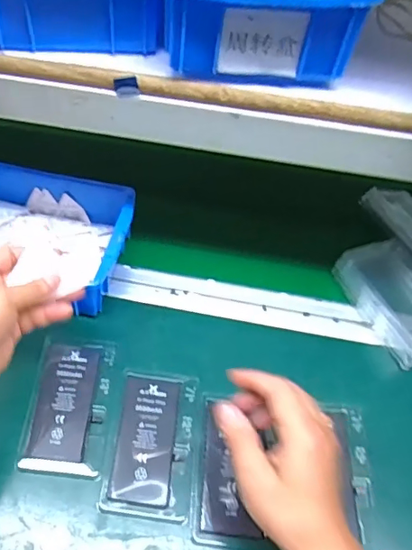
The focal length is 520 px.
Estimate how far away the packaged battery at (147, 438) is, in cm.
45.7
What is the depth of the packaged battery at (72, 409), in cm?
47.2
